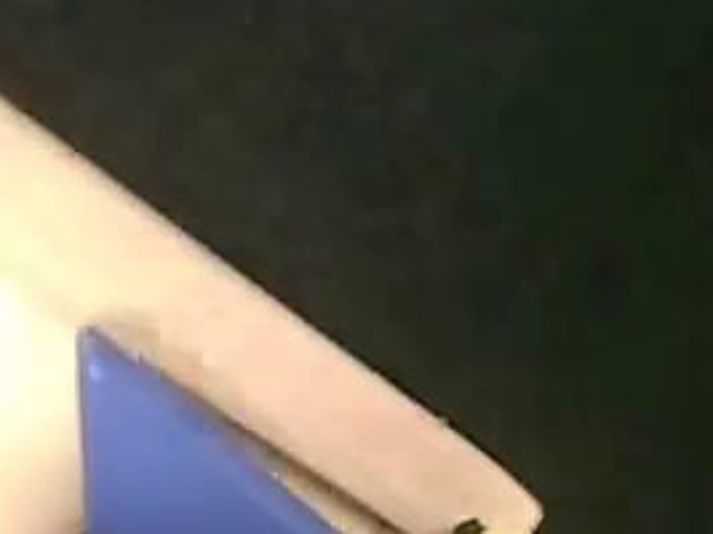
What distance separates the square wooden tray near <153, 303> from the spot at <610, 289>?
2.0 inches.
Give the depth of the square wooden tray near <153, 303> relative to the camera.
4.5 inches.
If you measured straight from the spot at <257, 113> to the spot at <33, 463> with a ruler, what would you get?
1.6 inches.
